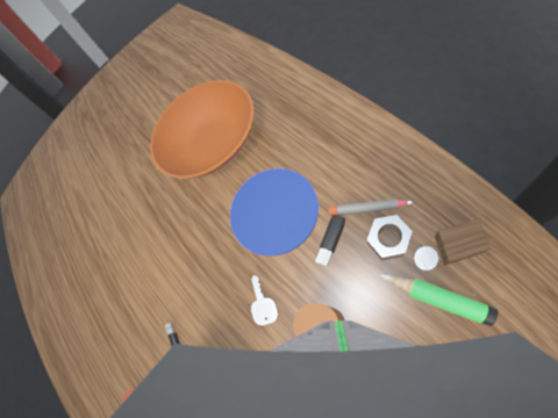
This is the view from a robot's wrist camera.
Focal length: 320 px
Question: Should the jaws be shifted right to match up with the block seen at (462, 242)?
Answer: Yes

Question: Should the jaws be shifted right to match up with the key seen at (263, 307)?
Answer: No

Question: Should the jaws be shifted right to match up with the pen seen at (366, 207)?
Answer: Yes

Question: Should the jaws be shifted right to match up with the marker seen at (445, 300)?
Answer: Yes

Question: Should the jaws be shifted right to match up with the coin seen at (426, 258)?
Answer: Yes

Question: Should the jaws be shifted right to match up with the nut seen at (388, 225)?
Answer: Yes

